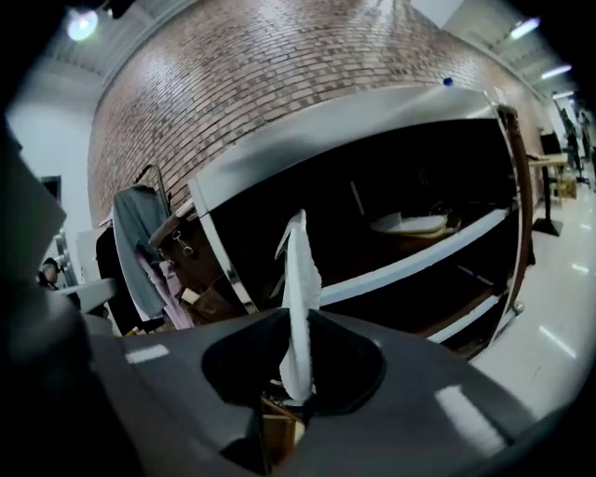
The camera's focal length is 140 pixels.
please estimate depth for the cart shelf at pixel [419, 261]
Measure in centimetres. 21.7 centimetres.
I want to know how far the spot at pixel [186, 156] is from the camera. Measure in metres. 0.657 metres.
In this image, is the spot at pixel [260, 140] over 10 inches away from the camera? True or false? False.
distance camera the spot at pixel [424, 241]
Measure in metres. 0.256 metres.
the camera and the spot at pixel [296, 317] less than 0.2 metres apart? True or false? True.
